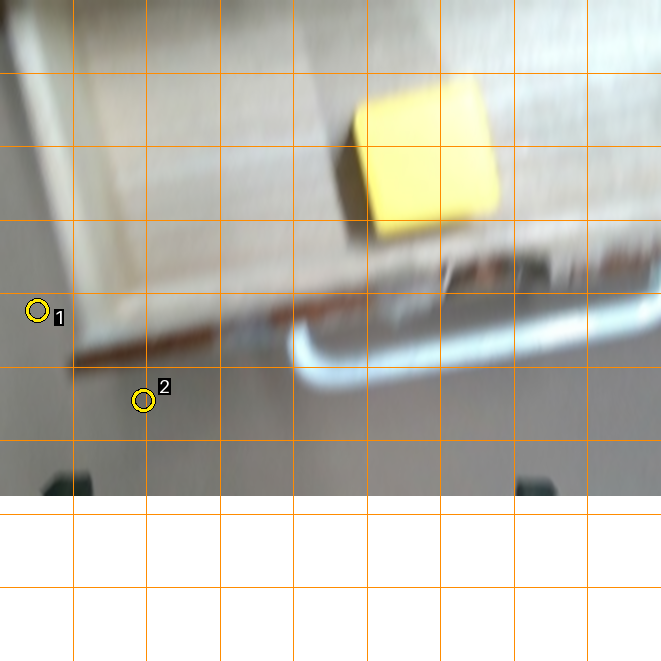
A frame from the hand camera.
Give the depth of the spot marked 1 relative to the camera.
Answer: 46.4 cm
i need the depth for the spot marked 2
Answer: 46.8 cm
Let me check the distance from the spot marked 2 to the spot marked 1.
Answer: 8.9 cm
